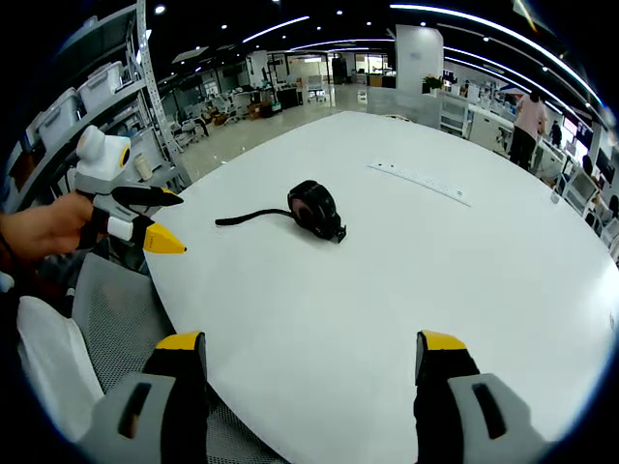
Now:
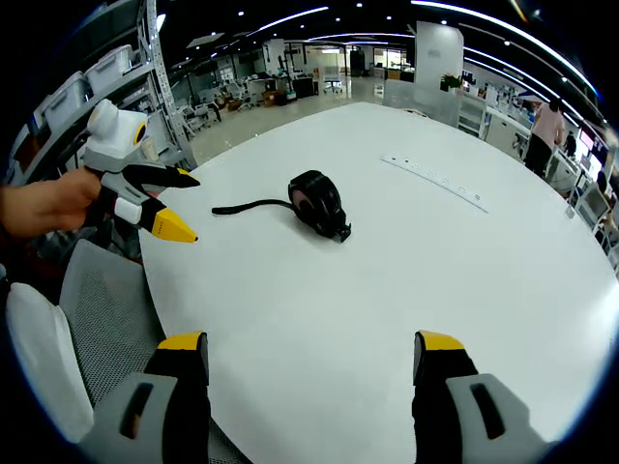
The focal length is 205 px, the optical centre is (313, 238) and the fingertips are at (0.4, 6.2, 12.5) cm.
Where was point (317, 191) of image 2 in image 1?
[315, 199]
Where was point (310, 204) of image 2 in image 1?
[309, 210]
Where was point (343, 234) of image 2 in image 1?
[340, 235]
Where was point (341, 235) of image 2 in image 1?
[338, 236]
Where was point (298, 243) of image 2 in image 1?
[298, 248]
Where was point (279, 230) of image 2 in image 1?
[279, 237]
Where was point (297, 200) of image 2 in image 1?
[296, 208]
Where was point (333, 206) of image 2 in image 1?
[329, 211]
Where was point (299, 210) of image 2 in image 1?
[298, 217]
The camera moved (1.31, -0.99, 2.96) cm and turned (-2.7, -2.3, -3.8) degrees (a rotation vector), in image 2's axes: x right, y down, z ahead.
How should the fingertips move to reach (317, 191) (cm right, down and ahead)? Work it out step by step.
Same point in image 1: (315, 199)
Lens distortion: small
Without the rotation = (315, 199) rotated by (2.7, 2.3, 3.8) degrees = (326, 189)
Shift in x = 326 - 317 = 9 px, too small to triangulate
Depth by eye ≈ 27.0 cm
Right of the camera = (x - centre x) * depth / focal length = (317 - 313) * 27.0 / 205 = 0.5 cm
Down from the camera = (y - centre y) * depth / focal length = (191 - 238) * 27.0 / 205 = -6.2 cm
From the fingertips = (right, down, depth) - fingertips = (0.5, -6.2, 27.0) - (0.4, 6.2, 12.5) = (0.1, -12.4, 14.5) cm
Between the fingers? no
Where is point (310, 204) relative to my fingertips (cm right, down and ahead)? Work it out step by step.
Same point in image 1: (309, 210)
Lens distortion: small
Without the rotation = (309, 210) rotated by (2.7, 2.3, 3.8) degrees = (319, 200)
Shift in x = 319 - 310 = 9 px, too small to triangulate
Depth by eye ≈ 28.4 cm
Right of the camera = (x - centre x) * depth / focal length = (310 - 313) * 28.4 / 205 = -0.4 cm
Down from the camera = (y - centre y) * depth / focal length = (204 - 238) * 28.4 / 205 = -4.7 cm
From the fingertips = (right, down, depth) - fingertips = (-0.4, -4.7, 28.4) - (0.4, 6.2, 12.5) = (-0.8, -10.9, 15.9) cm
Between the fingers? no
